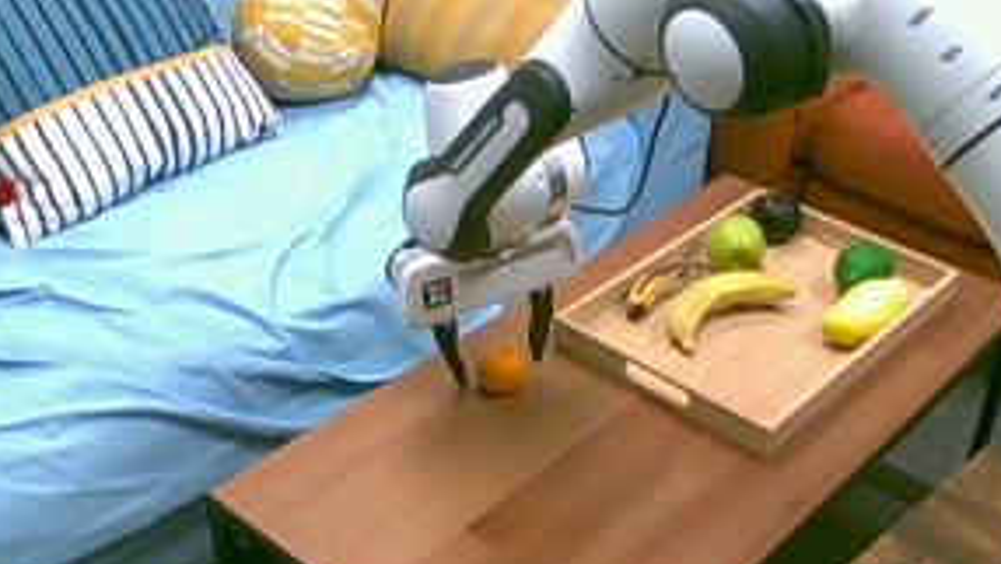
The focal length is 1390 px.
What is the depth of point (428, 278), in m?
1.376
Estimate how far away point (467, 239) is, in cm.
120.1
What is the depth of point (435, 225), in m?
1.207
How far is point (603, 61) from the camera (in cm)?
104.8
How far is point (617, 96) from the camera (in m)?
1.065
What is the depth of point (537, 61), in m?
1.079
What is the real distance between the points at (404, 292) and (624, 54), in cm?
42.0
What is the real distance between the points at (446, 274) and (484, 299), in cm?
5.4
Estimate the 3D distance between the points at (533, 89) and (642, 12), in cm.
11.6
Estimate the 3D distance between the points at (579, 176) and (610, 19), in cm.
25.2
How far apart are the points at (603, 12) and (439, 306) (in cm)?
44.5
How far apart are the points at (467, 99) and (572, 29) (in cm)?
22.8
